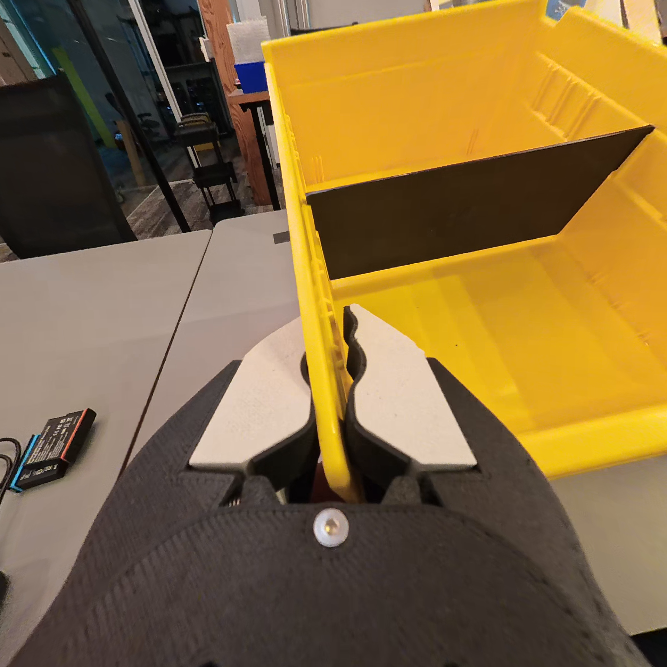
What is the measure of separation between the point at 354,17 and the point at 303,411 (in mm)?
4884

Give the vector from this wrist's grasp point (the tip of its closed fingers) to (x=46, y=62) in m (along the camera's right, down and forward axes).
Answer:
(-3.762, -3.537, 3.519)

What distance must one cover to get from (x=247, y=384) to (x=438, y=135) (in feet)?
0.94

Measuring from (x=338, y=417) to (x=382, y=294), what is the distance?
0.467 ft

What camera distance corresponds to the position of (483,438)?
0.07m

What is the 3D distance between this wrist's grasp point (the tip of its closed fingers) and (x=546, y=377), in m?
0.14

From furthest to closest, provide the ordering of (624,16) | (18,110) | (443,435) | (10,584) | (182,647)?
(18,110) > (624,16) > (10,584) > (443,435) > (182,647)

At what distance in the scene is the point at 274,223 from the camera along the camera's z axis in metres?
0.64

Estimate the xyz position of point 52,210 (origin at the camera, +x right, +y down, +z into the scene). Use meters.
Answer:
(-0.822, -0.361, 0.819)

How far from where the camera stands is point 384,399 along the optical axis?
0.08 meters

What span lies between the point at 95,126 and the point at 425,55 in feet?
20.33

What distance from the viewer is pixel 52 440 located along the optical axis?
28.3 centimetres

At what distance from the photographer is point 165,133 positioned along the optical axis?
459.0cm

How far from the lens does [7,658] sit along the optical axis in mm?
185

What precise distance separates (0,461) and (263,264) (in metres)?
0.41

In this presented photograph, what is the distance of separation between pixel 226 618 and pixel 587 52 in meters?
0.31

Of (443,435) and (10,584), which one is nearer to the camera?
(443,435)

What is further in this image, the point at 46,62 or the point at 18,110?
the point at 46,62

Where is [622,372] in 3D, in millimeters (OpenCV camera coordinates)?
(174, 24, 169)

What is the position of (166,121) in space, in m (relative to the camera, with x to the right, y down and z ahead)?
(-2.540, -3.228, 4.266)

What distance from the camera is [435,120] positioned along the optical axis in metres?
0.25

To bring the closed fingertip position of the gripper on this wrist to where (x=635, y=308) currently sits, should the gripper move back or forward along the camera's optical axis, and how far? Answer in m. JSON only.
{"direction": "forward", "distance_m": 0.031}

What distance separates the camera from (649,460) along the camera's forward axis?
220 millimetres

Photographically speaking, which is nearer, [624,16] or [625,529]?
[625,529]

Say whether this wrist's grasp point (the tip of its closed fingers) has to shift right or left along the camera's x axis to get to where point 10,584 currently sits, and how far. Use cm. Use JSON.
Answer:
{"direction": "left", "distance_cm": 24.9}

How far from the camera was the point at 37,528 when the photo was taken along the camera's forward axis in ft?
0.80

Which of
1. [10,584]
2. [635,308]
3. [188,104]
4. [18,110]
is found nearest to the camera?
[635,308]
